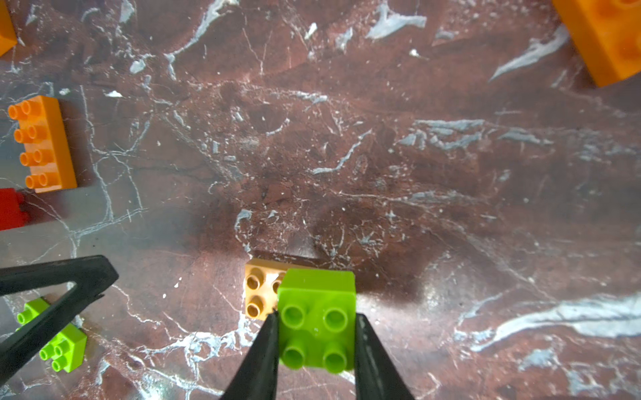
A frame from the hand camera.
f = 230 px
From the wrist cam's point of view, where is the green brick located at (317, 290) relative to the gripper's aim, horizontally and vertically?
right 0.0 centimeters; up 1.7 centimeters
